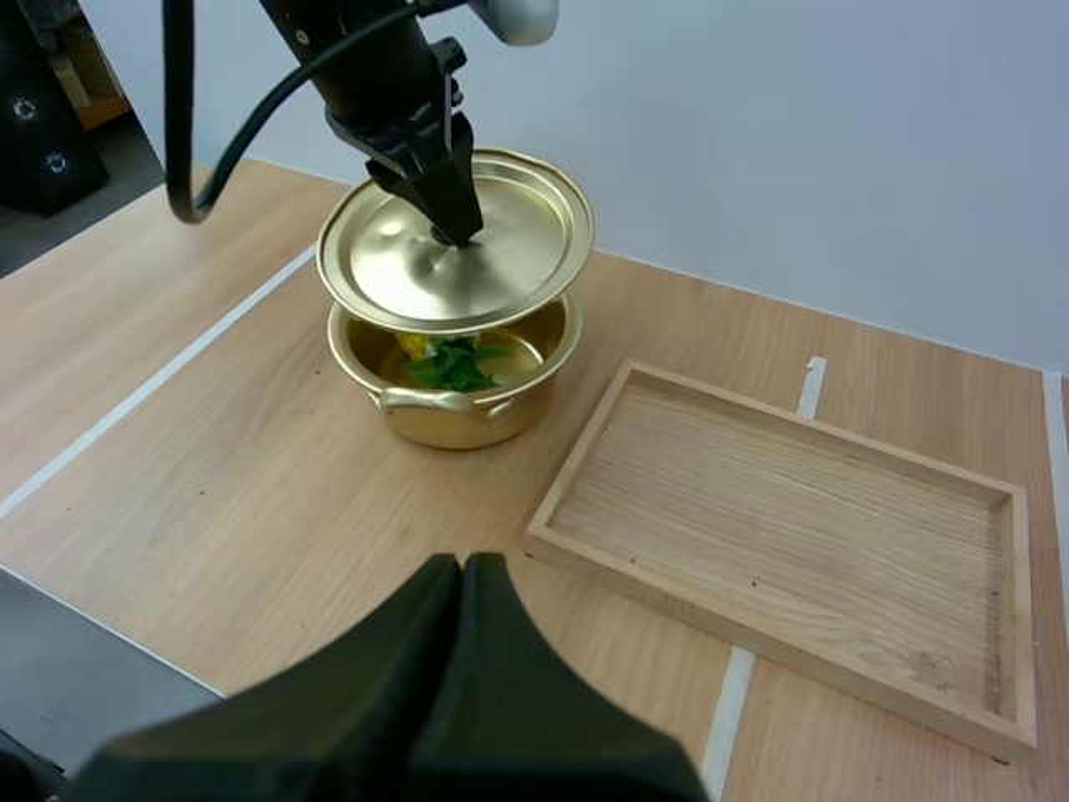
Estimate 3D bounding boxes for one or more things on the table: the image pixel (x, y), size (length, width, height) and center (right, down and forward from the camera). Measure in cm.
1. wooden tray: [892, 578], [25.9, 16.3, 2.5], [14.6, 7.4, 38.3] cm

